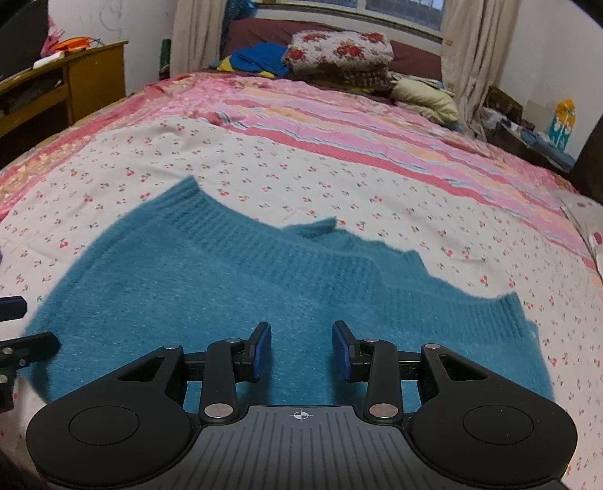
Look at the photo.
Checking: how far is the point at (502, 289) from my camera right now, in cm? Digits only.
31.7
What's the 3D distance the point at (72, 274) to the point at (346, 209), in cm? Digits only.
33.4
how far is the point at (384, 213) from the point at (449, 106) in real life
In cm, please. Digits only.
131.4
